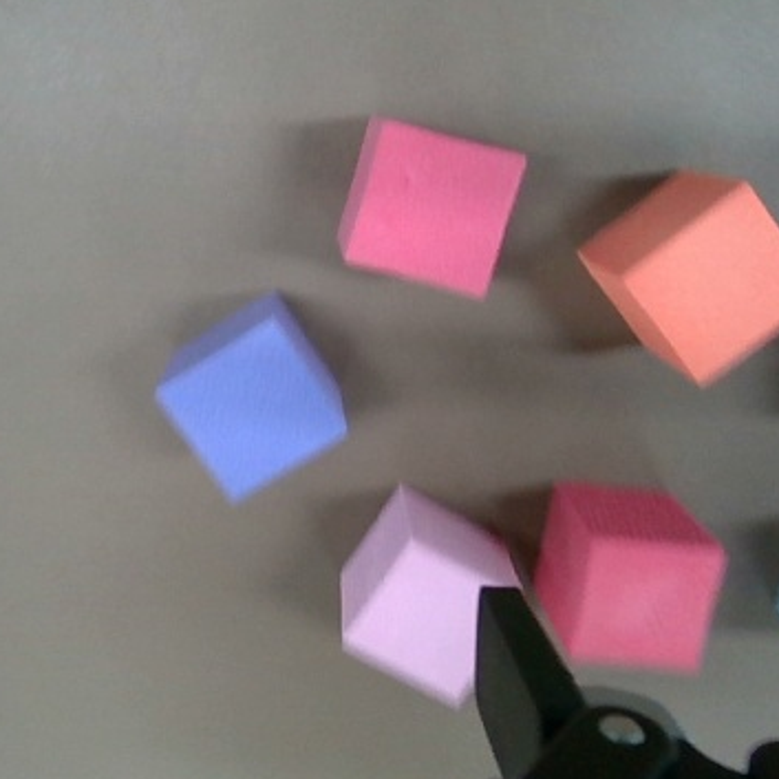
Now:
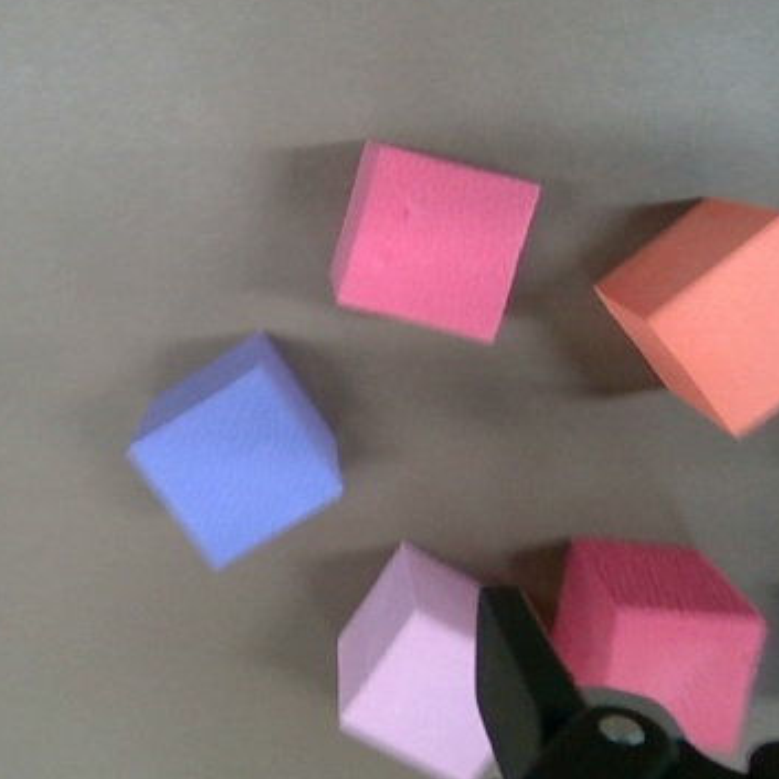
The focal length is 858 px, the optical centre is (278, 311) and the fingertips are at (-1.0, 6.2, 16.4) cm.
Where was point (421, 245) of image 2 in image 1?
[420, 210]
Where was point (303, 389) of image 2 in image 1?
[311, 341]
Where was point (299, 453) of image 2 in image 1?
[307, 398]
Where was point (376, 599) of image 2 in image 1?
[376, 534]
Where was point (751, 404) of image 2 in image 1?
[714, 356]
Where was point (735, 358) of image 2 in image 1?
[701, 315]
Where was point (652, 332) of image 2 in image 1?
[627, 291]
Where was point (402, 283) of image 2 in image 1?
[402, 245]
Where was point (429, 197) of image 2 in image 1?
[427, 167]
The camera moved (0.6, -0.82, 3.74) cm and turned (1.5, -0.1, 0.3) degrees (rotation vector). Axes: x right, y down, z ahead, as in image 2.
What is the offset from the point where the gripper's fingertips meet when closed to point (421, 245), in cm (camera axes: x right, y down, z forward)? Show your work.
In image 1: (420, 210)
Lens distortion: small
Without the rotation = (420, 210) rotated by (-1.5, 0.1, -0.3) degrees = (421, 232)
Disparity in y = 232 - 245 = -13 px
Pixels from centre = 232 - 311 = -79 px
Depth = (focal length * move down - pixels from centre * move ahead) / disparity = (858 * (-0.82) - (-79) * 3.74) / (-13) = (-703.56 - (-295.46)) / (-13) = -408.1 / (-13) = 31.4 cm
Right of the camera = (x - centre x) * depth / focal length = (421 - 278) * 31.4 / 858 = 5.2 cm
Down from the camera = (y - centre y) * depth / focal length = (245 - 311) * 31.4 / 858 = -2.4 cm
Offset = (right, down, depth) - fingertips = (5.2, -2.4, 31.4) - (-1.0, 6.2, 16.4) = (6.2, -8.6, 15.0) cm
If I closed now, would that point be between the fingertips? no
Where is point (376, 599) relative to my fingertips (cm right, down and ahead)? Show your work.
In image 1: (376, 534)
Lens distortion: small
Without the rotation = (376, 534) rotated by (-1.5, 0.1, -0.3) degrees = (379, 558)
Disparity in y = 558 - 599 = -41 px
Pixels from centre = 558 - 311 = 247 px
Depth = (focal length * move down - pixels from centre * move ahead) / disparity = (858 * (-0.82) - 247 * 3.74) / (-41) = (-703.56 - 923.78) / (-41) = -1627.34 / (-41) = 39.7 cm
Right of the camera = (x - centre x) * depth / focal length = (376 - 278) * 39.7 / 858 = 4.5 cm
Down from the camera = (y - centre y) * depth / focal length = (599 - 311) * 39.7 / 858 = 13.3 cm
Offset = (right, down, depth) - fingertips = (4.5, 13.3, 39.7) - (-1.0, 6.2, 16.4) = (5.5, 7.1, 23.3) cm
If I closed now, would that point be between the fingertips? no
